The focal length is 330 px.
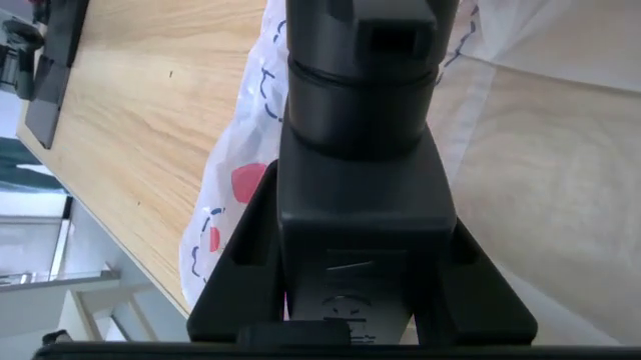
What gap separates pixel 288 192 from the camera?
2.76 inches

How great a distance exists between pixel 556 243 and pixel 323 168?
10.9 cm

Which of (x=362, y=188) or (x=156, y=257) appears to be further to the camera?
(x=156, y=257)

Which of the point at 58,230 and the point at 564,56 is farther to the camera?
the point at 58,230

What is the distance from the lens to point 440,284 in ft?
0.249

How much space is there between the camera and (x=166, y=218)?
0.307m

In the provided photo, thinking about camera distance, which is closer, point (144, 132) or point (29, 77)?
point (144, 132)

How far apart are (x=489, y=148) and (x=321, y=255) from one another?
0.370 feet

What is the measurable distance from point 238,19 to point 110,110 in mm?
275

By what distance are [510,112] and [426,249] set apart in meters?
0.108

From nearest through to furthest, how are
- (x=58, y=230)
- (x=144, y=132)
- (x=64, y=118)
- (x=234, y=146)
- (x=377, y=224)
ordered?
(x=377, y=224), (x=234, y=146), (x=144, y=132), (x=64, y=118), (x=58, y=230)

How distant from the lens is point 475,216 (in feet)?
0.480

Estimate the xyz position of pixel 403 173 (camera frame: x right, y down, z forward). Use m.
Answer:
(0.019, -0.002, 0.074)

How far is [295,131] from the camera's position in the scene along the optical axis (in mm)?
78

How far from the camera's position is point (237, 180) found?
179 millimetres

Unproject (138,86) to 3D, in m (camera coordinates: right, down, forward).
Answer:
(-0.225, -0.118, 0.406)

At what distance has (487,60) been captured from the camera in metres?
0.152

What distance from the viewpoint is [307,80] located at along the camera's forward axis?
0.067 meters

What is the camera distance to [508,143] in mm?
144

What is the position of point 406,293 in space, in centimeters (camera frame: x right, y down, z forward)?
(2.2, 2.8, 8.1)

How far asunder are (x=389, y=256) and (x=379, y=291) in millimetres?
14

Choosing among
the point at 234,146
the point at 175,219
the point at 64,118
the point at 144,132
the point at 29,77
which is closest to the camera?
the point at 234,146

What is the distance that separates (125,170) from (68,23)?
19.08 inches
